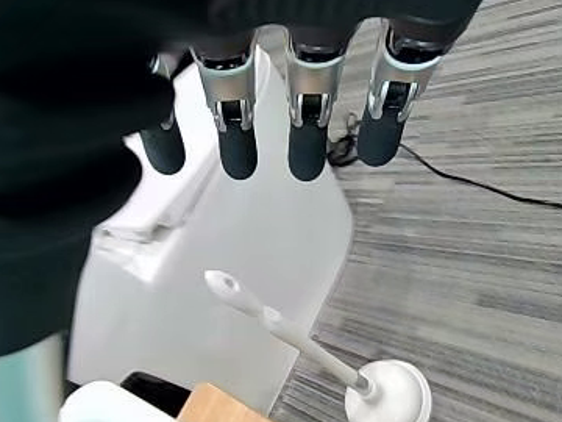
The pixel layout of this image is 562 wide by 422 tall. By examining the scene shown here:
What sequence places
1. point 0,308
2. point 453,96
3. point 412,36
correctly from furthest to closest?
point 453,96 > point 412,36 > point 0,308

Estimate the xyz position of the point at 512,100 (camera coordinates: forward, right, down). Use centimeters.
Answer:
(86.9, 37.8, -17.5)

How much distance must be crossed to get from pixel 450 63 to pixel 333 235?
44.5 cm

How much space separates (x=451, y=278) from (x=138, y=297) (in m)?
0.456

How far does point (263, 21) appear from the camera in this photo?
0.090 metres

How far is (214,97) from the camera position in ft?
0.498

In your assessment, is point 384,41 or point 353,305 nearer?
point 384,41

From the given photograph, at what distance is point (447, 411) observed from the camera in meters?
0.622

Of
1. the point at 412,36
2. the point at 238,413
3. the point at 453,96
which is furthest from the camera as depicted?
the point at 453,96

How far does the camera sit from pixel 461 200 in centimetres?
81.1

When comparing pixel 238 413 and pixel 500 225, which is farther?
pixel 500 225

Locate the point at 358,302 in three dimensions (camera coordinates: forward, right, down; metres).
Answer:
(0.812, 0.129, 0.152)

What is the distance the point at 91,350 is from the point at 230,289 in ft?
0.670

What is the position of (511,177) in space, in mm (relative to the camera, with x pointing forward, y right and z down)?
(781, 346, -47)

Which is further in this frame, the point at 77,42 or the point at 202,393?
the point at 202,393

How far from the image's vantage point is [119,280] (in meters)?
0.533

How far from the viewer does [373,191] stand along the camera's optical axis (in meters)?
0.945

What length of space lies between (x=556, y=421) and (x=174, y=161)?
0.562m

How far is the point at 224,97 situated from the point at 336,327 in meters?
0.703

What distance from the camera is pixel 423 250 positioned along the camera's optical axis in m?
0.797

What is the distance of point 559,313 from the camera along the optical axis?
61.8 cm

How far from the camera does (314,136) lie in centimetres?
17.9

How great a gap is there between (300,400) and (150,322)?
0.325m
